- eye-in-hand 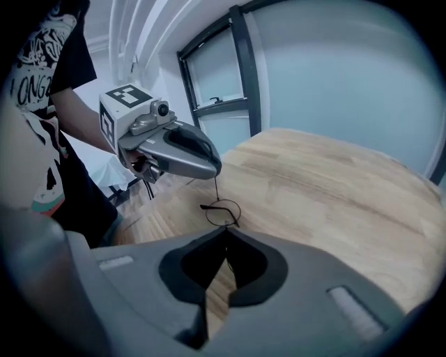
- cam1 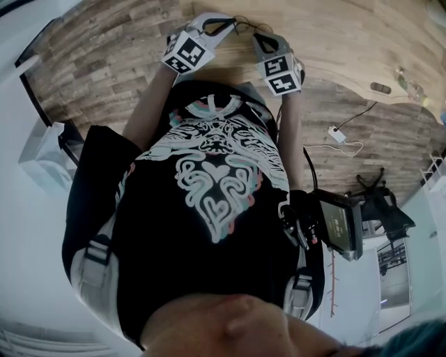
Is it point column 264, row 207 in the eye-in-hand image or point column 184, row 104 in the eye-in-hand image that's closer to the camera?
It looks like point column 264, row 207 in the eye-in-hand image is nearer.

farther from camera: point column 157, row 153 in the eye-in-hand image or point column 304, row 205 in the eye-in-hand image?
The more distant is point column 304, row 205 in the eye-in-hand image.

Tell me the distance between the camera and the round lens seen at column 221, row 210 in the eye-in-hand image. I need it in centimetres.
Close to 16.5 cm.

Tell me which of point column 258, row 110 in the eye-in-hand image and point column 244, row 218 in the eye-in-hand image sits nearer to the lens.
Pretty sure it's point column 244, row 218 in the eye-in-hand image.

